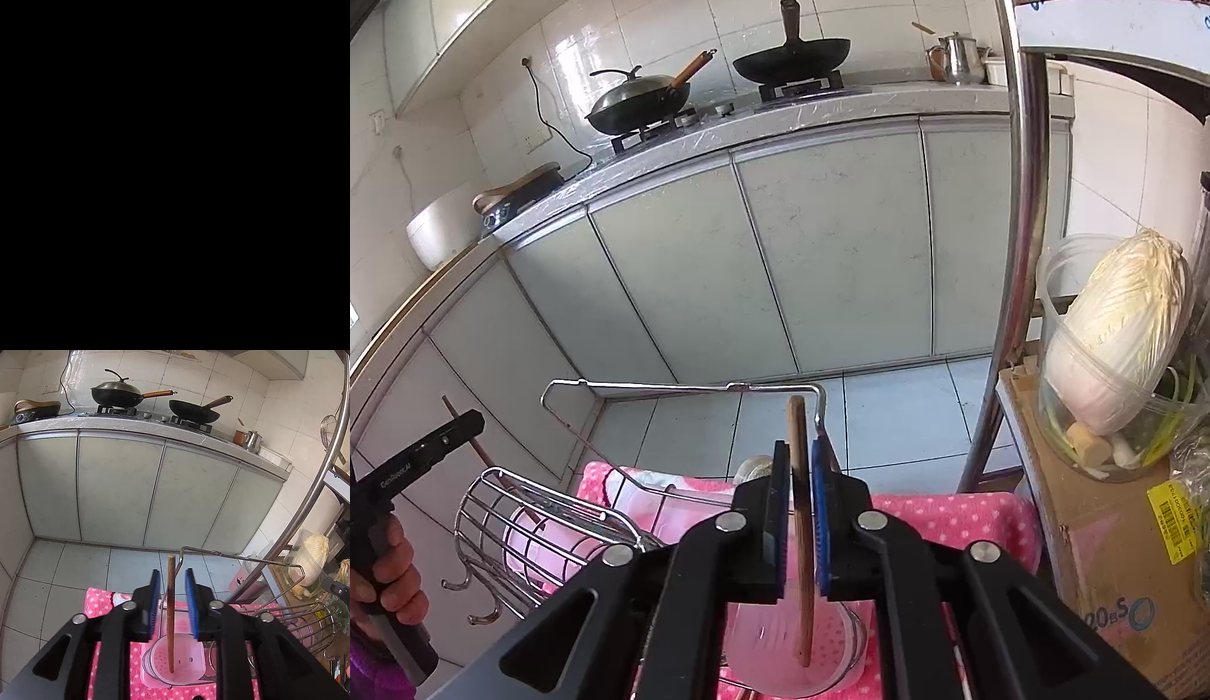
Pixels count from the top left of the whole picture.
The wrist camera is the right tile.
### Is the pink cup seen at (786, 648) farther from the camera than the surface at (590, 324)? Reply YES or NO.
NO

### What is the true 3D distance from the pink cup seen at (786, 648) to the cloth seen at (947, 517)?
22.1 centimetres

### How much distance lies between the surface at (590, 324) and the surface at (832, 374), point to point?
77.6 centimetres

